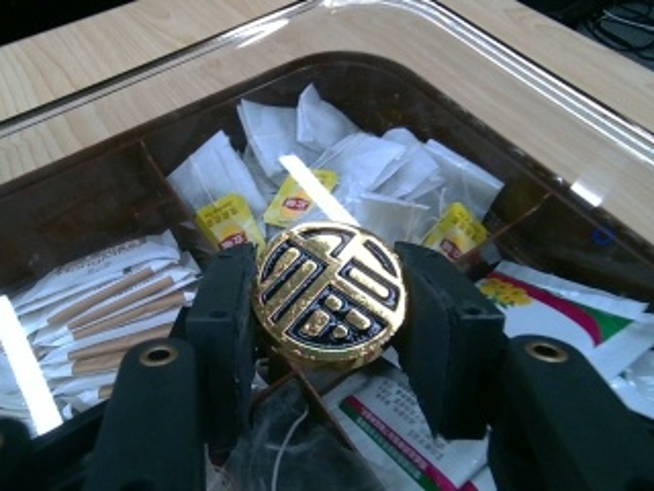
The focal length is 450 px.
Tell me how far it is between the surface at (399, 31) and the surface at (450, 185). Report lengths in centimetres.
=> 20.4 centimetres
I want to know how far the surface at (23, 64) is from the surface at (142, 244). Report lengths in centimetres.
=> 23.0 centimetres
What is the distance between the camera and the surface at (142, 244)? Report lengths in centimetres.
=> 19.5 centimetres
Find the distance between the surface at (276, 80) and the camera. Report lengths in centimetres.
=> 22.0 centimetres
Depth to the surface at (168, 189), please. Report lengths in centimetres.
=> 18.6 centimetres
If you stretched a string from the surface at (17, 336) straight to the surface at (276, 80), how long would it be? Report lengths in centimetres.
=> 16.1 centimetres
